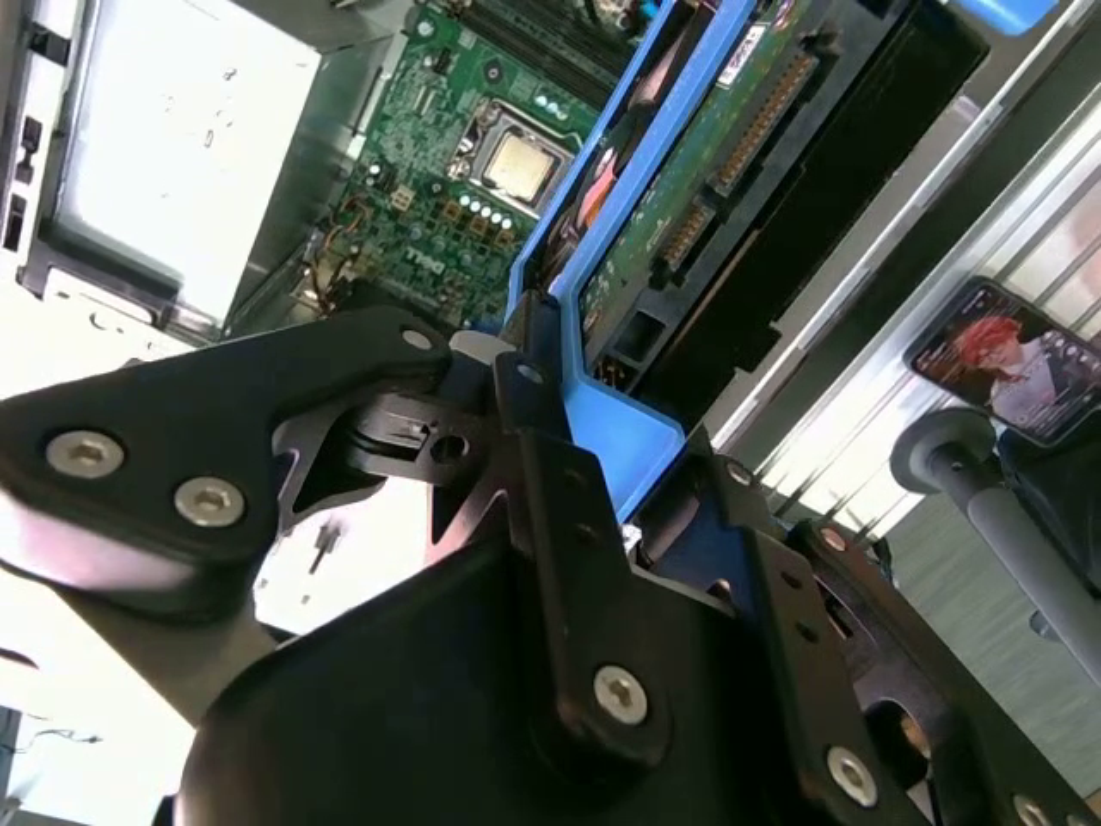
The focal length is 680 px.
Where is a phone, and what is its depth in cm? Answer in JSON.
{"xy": [991, 351], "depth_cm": 48.8}
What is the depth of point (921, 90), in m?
0.105
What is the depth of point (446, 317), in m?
0.463
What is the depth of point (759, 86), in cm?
11.2
